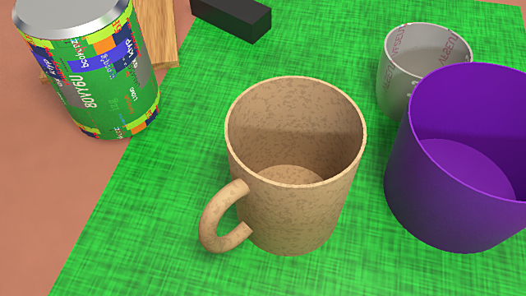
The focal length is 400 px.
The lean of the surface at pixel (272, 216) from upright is 1°.
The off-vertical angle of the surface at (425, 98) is 3°.
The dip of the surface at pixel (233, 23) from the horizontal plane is 90°.
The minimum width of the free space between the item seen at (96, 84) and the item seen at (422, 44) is 0.18 metres.
